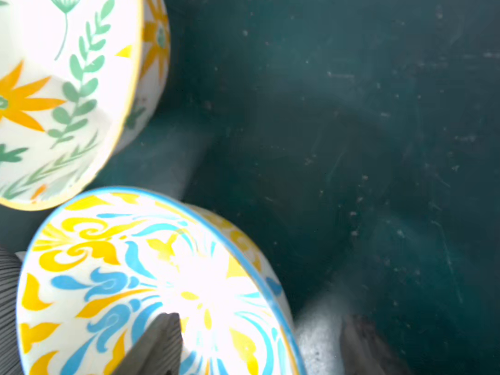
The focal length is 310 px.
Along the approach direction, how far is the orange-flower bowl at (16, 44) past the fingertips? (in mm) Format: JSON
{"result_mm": 93}
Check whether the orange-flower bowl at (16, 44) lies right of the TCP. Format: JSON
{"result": false}
